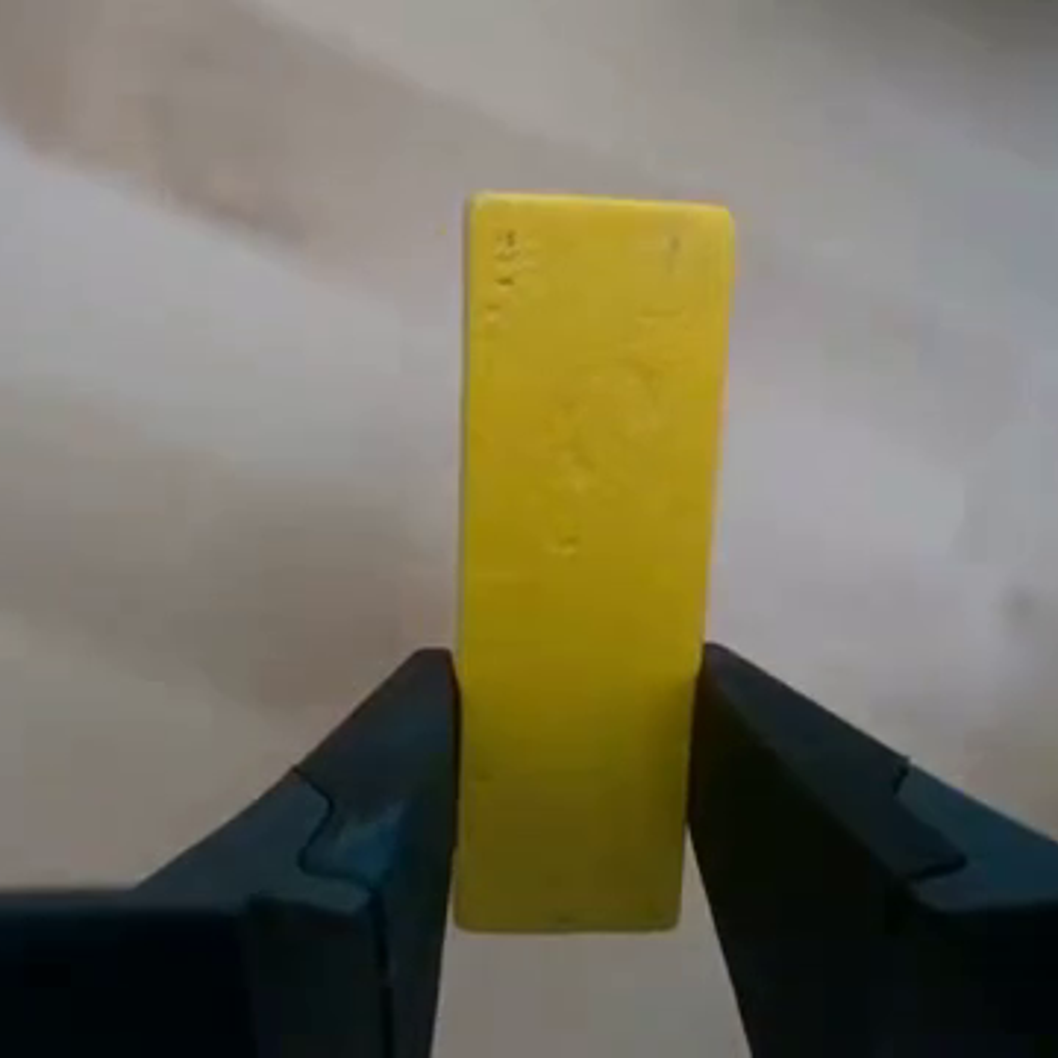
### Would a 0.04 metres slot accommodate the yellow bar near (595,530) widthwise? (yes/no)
yes

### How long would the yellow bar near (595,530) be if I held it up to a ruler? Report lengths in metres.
0.072 metres

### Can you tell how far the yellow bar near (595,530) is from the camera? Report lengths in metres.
0.092 metres

